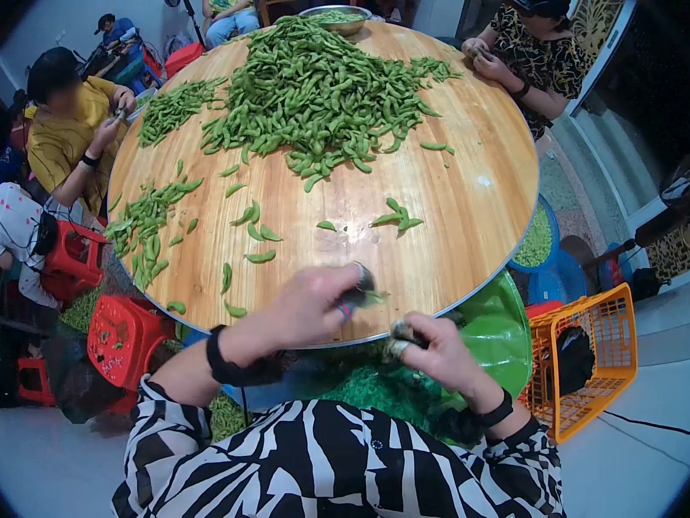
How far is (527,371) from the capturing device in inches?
15.15

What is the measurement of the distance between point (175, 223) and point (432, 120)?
564 millimetres

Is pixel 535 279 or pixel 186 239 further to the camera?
pixel 535 279

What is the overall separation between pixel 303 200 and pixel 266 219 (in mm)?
69

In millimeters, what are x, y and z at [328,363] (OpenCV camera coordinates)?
(-31, 195, 466)

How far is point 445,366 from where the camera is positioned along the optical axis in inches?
10.07

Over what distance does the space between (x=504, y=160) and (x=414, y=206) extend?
0.864 feet

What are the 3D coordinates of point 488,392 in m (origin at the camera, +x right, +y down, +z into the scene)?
(0.172, 0.156, 0.251)

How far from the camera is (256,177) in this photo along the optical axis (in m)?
0.45

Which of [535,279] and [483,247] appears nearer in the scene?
[483,247]

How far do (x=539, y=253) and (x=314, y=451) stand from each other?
968 millimetres

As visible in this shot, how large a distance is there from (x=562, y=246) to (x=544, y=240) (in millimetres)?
758

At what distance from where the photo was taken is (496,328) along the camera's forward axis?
0.45 m

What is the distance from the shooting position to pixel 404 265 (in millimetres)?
399

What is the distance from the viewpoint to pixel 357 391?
340 mm

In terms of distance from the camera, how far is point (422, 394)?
40.0 cm

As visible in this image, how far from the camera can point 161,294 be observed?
0.38 m

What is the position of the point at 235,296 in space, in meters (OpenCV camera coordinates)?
(-0.168, 0.056, 0.380)

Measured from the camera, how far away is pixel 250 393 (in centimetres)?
39.4

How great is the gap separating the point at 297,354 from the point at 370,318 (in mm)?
193
